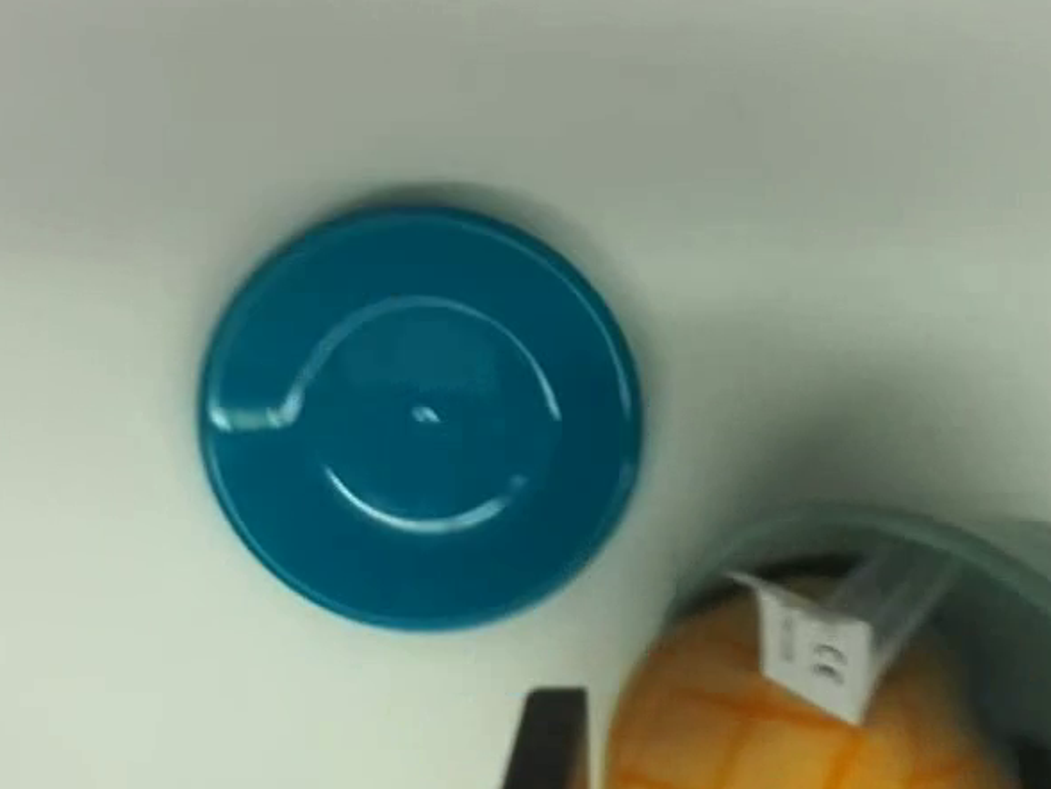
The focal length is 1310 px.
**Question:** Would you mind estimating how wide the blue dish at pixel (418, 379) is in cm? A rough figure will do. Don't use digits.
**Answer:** nine centimetres

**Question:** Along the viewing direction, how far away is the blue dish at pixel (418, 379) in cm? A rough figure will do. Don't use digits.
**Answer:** twenty-nine centimetres

